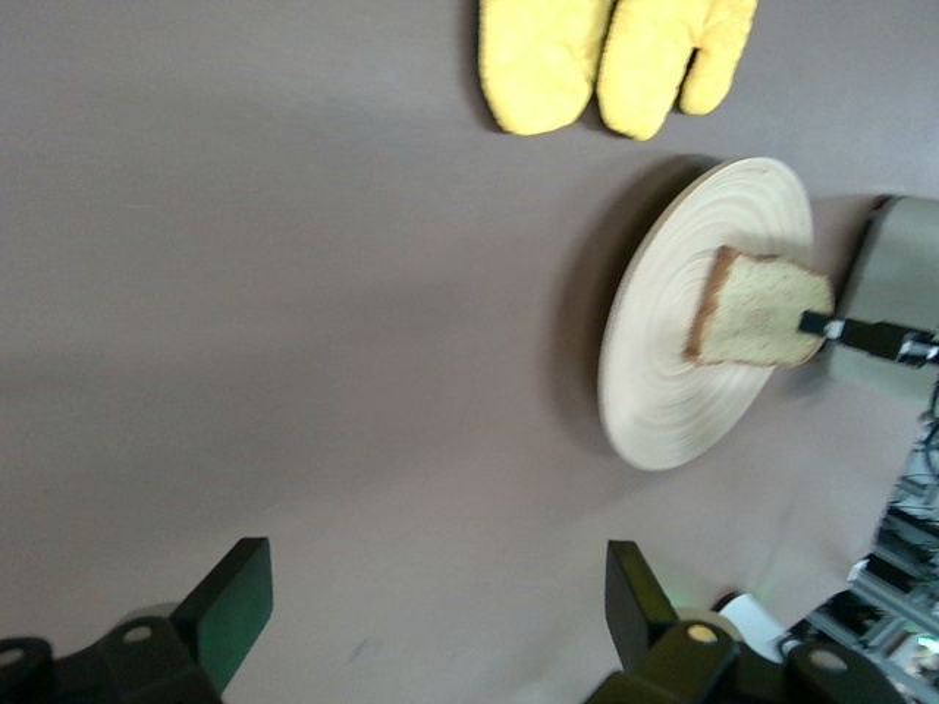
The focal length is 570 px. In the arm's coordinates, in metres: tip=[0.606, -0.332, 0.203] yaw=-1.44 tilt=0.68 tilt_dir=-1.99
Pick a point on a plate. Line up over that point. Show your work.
Plate: pixel (660, 382)
Spot straight below the gripper: (243, 347)
Gap right in the picture ≈ 0.365 m
Gap up in the picture ≈ -0.127 m
Picture right, in the arm's axes = (cos(yaw), sin(yaw)) = (cos(-1.44), sin(-1.44)) = (0.130, -0.991)
Picture up, in the arm's axes = (-sin(yaw), cos(yaw)) = (0.991, 0.130)
Move = gap right · picture right + gap up · picture up = 0.365 · (0.130, -0.991) + (-0.127) · (0.991, 0.130) = (-0.078, -0.378) m
Goal = tip + move = (0.606, -0.332) + (-0.078, -0.378) = (0.528, -0.710) m
Distance to move = √((-0.078)² + (-0.378)²) = 0.386 m
Already lined up (within 0.02 m)? 0.386 ≥ 0.02, so no
